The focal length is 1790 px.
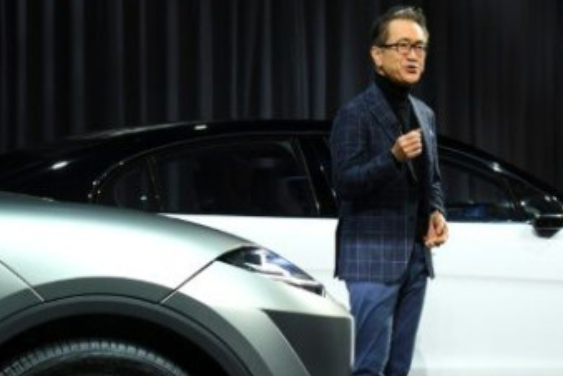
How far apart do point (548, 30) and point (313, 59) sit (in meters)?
3.09

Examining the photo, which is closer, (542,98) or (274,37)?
(274,37)

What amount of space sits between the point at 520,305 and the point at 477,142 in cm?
667

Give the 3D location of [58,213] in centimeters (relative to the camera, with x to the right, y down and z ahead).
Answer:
(-54, 6, 436)

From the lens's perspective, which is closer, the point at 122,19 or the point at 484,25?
the point at 122,19

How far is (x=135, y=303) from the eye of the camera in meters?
4.28

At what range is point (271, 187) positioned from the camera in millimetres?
7327

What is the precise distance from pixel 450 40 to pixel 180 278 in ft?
31.9

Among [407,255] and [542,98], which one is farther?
[542,98]

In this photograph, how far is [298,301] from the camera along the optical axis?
178 inches

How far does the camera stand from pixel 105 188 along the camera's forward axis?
6.95 metres

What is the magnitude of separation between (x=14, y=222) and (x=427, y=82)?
31.0ft

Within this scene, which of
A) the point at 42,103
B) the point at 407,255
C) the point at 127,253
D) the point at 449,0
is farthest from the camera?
the point at 449,0

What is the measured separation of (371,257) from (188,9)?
18.8ft

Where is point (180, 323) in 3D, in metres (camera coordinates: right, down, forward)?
(-0.24, 0.33, 4.31)

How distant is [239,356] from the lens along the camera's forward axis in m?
4.35

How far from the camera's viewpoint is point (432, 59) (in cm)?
1360

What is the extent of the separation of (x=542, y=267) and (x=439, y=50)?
6199mm

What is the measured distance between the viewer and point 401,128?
20.5 feet

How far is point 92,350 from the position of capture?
425 cm

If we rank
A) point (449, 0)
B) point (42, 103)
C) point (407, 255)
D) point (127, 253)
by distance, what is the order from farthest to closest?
point (449, 0) → point (42, 103) → point (407, 255) → point (127, 253)

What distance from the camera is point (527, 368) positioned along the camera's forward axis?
24.8 ft

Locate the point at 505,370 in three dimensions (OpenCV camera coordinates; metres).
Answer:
(0.94, 0.76, 7.50)
